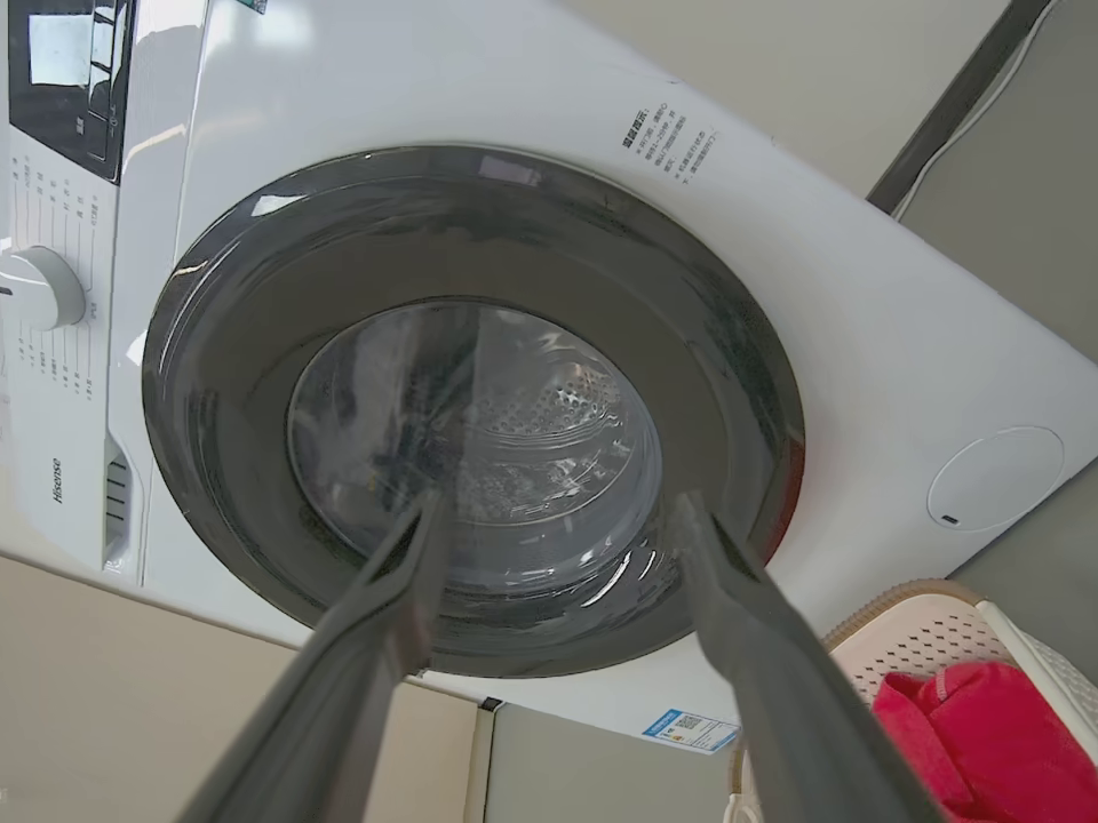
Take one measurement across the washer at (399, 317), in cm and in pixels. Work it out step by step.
Real span: about 73.7 cm
Endpoints: (14, 205), (1036, 504)
Span in pixels = sqrt((1036 - 14)^2 + (504 - 205)^2) = 1065 px
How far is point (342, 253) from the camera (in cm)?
31.6
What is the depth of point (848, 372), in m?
0.359
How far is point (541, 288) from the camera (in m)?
0.315
